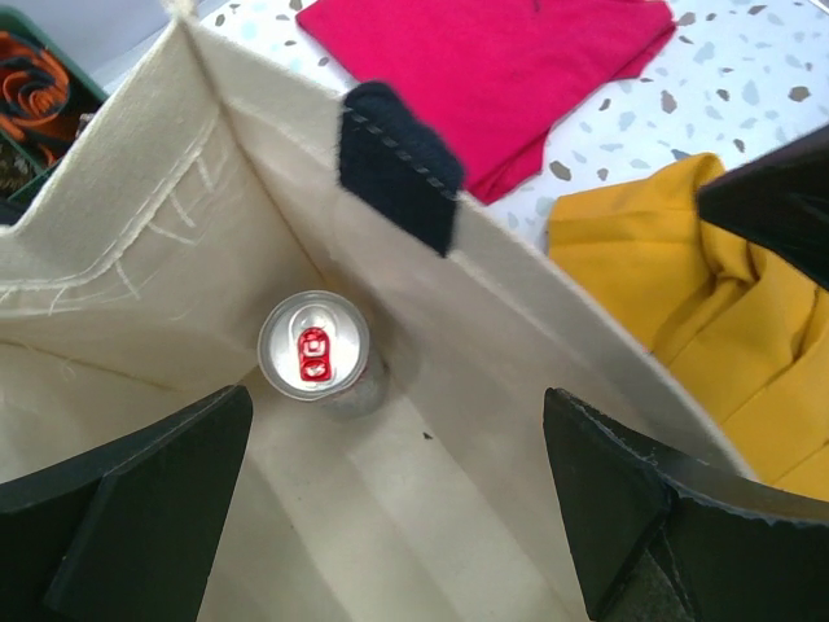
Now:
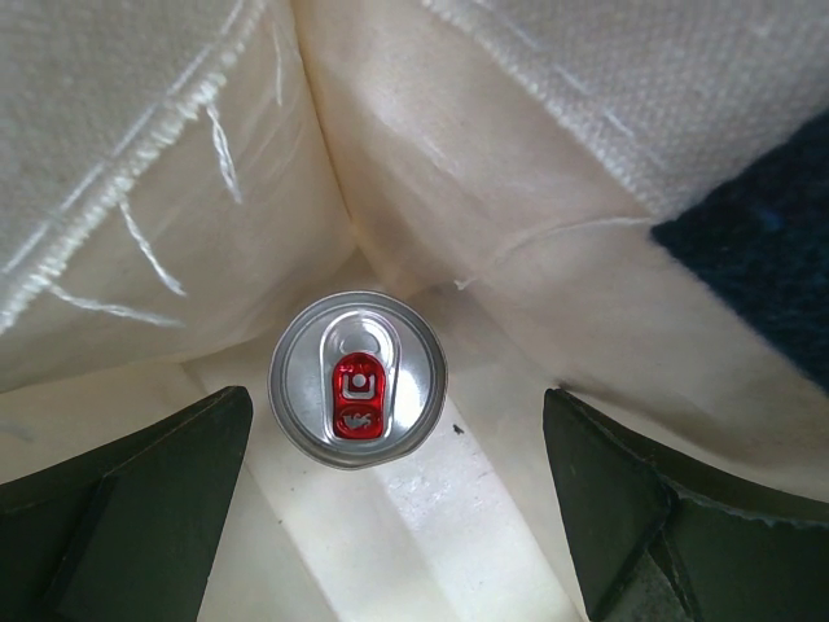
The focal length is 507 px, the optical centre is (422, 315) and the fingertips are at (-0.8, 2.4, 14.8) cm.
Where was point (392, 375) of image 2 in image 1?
[334, 340]
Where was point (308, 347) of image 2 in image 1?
[283, 328]
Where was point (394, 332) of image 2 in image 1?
[335, 314]
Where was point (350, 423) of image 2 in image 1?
[310, 371]
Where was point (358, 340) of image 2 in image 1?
[312, 321]
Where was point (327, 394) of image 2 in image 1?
[295, 356]
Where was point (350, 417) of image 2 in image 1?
[310, 368]
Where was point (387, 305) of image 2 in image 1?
[329, 298]
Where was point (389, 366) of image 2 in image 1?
[332, 334]
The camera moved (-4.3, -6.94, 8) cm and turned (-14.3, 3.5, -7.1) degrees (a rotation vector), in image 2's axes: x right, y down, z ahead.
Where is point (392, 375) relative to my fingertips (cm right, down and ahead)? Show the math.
Match in image 1: (334, 340)
Lens distortion: small
Without the rotation = (334, 340) rotated by (14.3, -3.5, 7.1) degrees = (305, 198)
Shift in y = 198 - 375 = -177 px
Pixels from centre = 198 - 315 = -117 px
Depth = (focal length · move down - pixels from centre · move ahead) / shift = (507 · (-6.94) - (-117) · 8) / (-177) = (-3518.58 - (-936)) / (-177) = -2582.58 / (-177) = 14.6 cm
Right of the camera = (x - centre x) · depth / focal length = (392 - 422) · 14.6 / 507 = -0.9 cm
Down from the camera = (y - centre y) · depth / focal length = (375 - 315) · 14.6 / 507 = 1.7 cm
Offset = (right, down, depth) - fingertips = (-0.9, 1.7, 14.6) - (-0.8, 2.4, 14.8) = (-0.1, -0.7, -0.2) cm
Would closing now pinch that exact spot? yes
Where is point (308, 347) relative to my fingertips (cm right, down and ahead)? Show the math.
Match in image 1: (283, 328)
Lens distortion: small
Without the rotation = (283, 328) rotated by (14.3, -3.5, 7.1) degrees = (252, 178)
Shift in y = 178 - 347 = -169 px
Pixels from centre = 178 - 315 = -137 px
Depth = (focal length · move down - pixels from centre · move ahead) / shift = (507 · (-6.94) - (-137) · 8) / (-169) = (-3518.58 - (-1096)) / (-169) = -2422.58 / (-169) = 14.3 cm
Right of the camera = (x - centre x) · depth / focal length = (308 - 422) · 14.3 / 507 = -3.2 cm
Down from the camera = (y - centre y) · depth / focal length = (347 - 315) · 14.3 / 507 = 0.9 cm
Offset = (right, down, depth) - fingertips = (-3.2, 0.9, 14.3) - (-0.8, 2.4, 14.8) = (-2.4, -1.5, -0.5) cm
Would closing now pinch that exact spot? maybe
